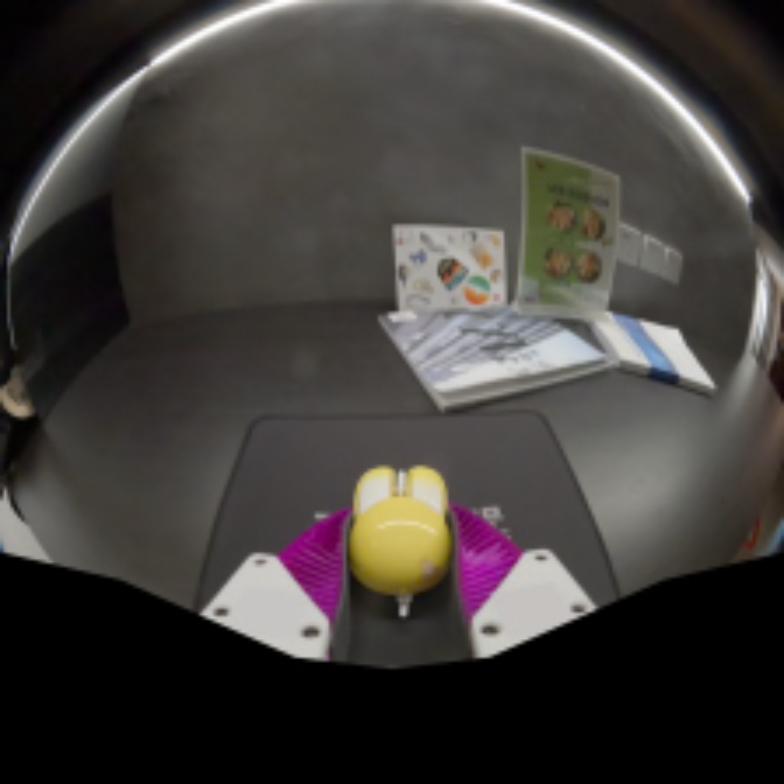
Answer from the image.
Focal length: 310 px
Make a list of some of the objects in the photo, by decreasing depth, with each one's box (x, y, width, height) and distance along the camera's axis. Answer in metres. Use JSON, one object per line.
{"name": "magazine", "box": [392, 224, 116, 88], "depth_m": 0.491}
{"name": "white wall socket", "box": [616, 224, 28, 42], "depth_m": 0.472}
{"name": "magazine", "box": [518, 147, 102, 171], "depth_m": 0.386}
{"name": "white and blue booklet", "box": [382, 304, 234, 109], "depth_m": 0.375}
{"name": "black mat", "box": [200, 413, 416, 252], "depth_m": 0.241}

